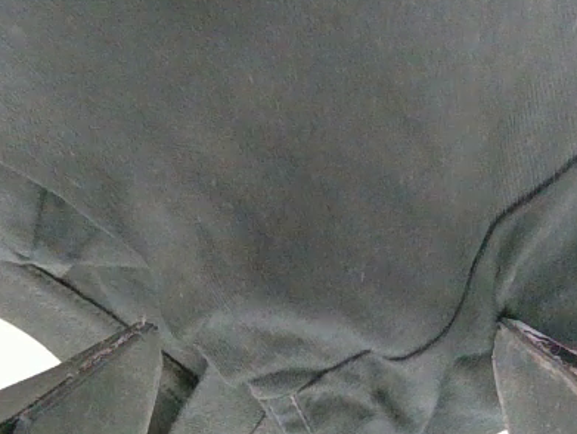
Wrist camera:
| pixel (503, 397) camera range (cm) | 13.5 |
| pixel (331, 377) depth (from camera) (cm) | 14.9 |
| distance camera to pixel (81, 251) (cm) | 15.0 |
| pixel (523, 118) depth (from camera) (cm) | 10.7 |
